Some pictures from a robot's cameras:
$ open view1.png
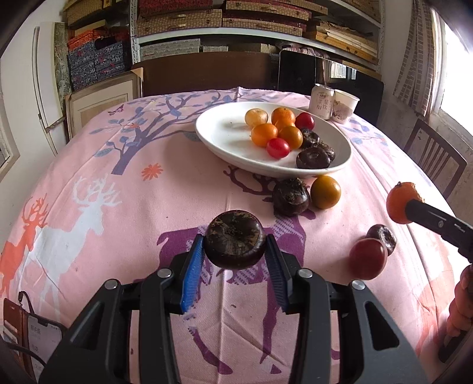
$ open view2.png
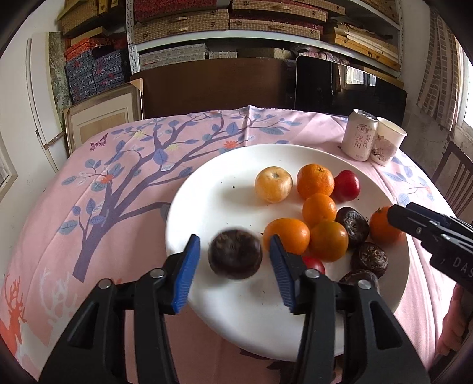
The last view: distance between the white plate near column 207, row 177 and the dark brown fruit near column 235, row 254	119 mm
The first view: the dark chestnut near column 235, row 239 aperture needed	38 mm
